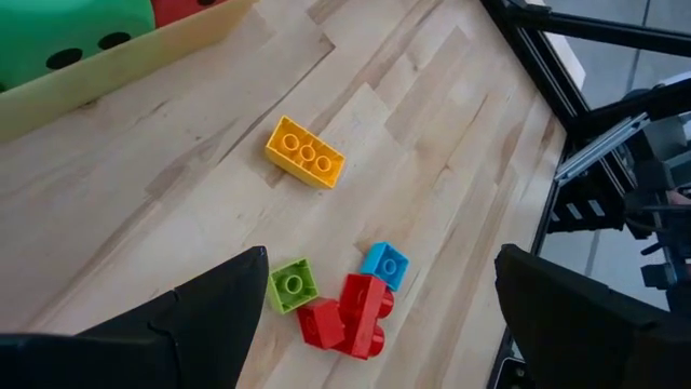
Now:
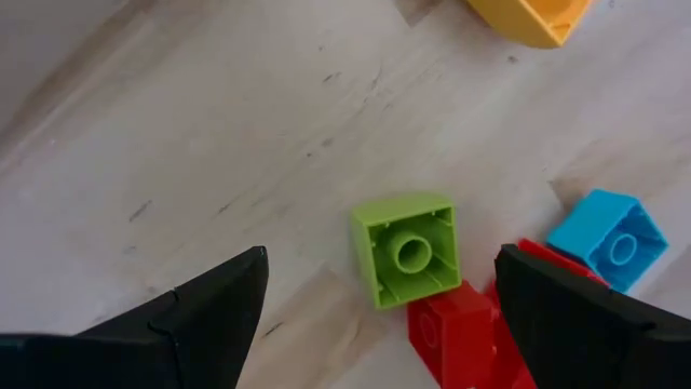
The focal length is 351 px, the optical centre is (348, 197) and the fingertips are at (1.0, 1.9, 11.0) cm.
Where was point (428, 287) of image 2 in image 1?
[304, 299]
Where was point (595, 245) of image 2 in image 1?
[375, 266]
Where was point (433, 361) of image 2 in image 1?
[316, 338]
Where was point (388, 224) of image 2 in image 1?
[279, 271]
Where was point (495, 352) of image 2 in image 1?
[343, 327]
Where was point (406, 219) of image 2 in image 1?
[287, 268]
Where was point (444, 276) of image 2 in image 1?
[310, 293]
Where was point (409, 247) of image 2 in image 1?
[291, 281]
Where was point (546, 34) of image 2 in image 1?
[325, 184]
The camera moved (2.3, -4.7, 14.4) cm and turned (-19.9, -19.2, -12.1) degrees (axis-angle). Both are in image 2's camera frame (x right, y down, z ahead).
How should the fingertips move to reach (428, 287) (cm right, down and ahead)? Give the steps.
Match in image 1: (304, 299)
Lens distortion: small
Corrected for the turn = (304, 299) rotated by (19.9, 19.2, 12.1) degrees = (416, 176)
Disparity in y = 176 - 287 = -111 px
Pixels from centre = 176 - 197 = -21 px
Depth = (focal length * move down - pixels from centre * move ahead) / disparity = (351 * (-4.7) - (-21) * 14.4) / (-111) = (-1649.7 - (-302.4)) / (-111) = -1347.3 / (-111) = 12.1 cm
Right of the camera = (x - centre x) * depth / focal length = (428 - 348) * 12.1 / 351 = 2.8 cm
Down from the camera = (y - centre y) * depth / focal length = (287 - 197) * 12.1 / 351 = 3.1 cm
Offset = (right, down, depth) - fingertips = (2.8, 3.1, 12.1) - (1.0, 1.9, 11.0) = (1.8, 1.2, 1.1) cm
If I closed now, would that point be between the fingertips? maybe
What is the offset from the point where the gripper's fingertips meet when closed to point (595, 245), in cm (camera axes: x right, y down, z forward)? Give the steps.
Match in image 1: (375, 266)
Lens distortion: small
Corrected for the turn = (375, 266) rotated by (19.9, 19.2, 12.1) degrees = (497, 161)
Disparity in x = 497 - 595 = -98 px
Pixels from centre = 497 - 348 = 149 px
Depth = (focal length * move right - pixels from centre * move ahead) / disparity = (351 * 2.3 - 149 * 14.4) / (-98) = (807.3 - 2145.6) / (-98) = -1338.3 / (-98) = 13.7 cm
Right of the camera: about 9.8 cm
Down from the camera: about 1.9 cm
Offset = (right, down, depth) - fingertips = (9.8, 1.9, 13.7) - (1.0, 1.9, 11.0) = (8.8, 0.0, 2.7) cm
If I closed now, would that point be between the fingertips? no
